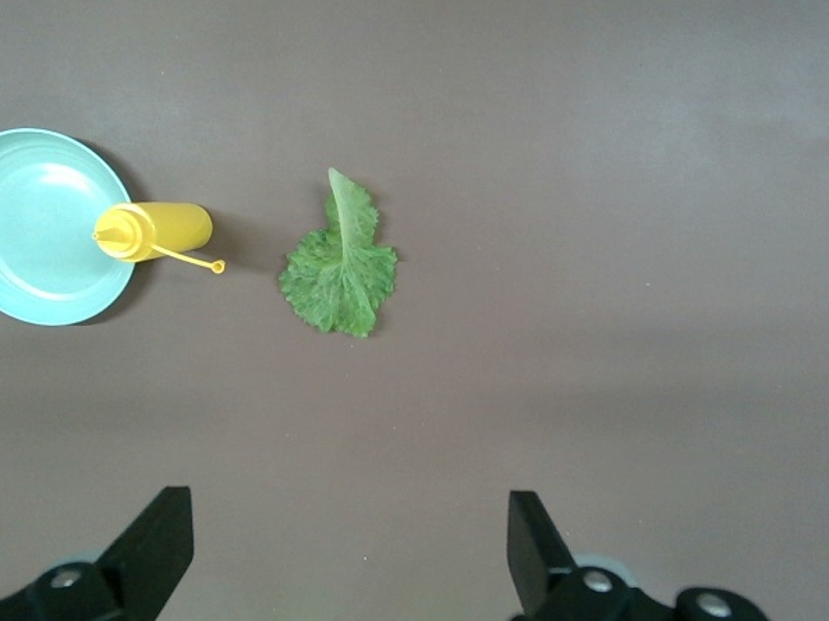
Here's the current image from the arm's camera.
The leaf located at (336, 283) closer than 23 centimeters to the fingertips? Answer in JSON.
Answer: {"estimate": false}
